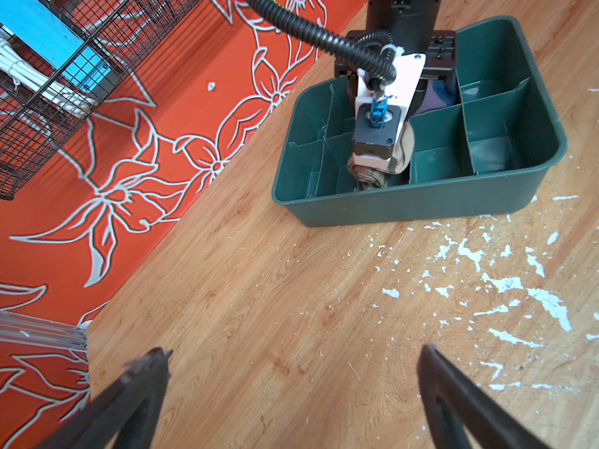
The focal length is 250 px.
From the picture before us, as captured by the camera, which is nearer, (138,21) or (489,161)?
(489,161)

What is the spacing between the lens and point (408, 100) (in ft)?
0.64

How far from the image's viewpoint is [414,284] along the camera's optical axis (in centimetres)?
30.5

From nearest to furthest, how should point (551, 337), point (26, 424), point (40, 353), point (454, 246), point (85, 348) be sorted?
1. point (551, 337)
2. point (454, 246)
3. point (26, 424)
4. point (40, 353)
5. point (85, 348)

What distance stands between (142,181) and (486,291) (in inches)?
24.71

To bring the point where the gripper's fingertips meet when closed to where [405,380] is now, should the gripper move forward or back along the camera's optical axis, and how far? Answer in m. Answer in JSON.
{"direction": "forward", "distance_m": 0.173}

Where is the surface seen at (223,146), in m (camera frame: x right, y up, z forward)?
(-0.195, 0.187, 0.627)

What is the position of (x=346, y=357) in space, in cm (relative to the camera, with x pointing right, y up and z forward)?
(5.4, -14.5, 30.3)

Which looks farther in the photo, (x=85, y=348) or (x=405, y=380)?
(x=85, y=348)

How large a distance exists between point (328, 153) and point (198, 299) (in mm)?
331

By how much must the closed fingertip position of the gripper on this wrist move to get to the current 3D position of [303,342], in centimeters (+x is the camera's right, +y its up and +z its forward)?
(1.0, -9.5, 23.7)

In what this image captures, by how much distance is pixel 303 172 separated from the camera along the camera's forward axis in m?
0.42

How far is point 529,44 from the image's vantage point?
38.3 cm

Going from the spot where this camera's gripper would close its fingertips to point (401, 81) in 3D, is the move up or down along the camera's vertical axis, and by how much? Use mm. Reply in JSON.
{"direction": "up", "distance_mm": 157}

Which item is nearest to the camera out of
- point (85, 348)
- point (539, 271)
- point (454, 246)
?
point (539, 271)

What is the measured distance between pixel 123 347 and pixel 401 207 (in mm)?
556

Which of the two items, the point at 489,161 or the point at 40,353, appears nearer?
the point at 489,161

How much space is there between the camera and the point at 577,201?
0.27 meters

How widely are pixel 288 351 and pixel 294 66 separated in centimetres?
63.5

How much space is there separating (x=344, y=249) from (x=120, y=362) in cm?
46.6

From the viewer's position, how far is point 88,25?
0.39 m

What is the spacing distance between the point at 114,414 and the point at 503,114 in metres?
0.42

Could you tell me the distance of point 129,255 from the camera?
594 mm

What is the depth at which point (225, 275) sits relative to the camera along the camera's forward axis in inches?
17.64

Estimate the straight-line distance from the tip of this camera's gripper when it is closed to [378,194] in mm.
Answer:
232

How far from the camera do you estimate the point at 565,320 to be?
23.7cm

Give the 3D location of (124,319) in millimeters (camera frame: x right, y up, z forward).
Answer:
(-372, -188, 522)
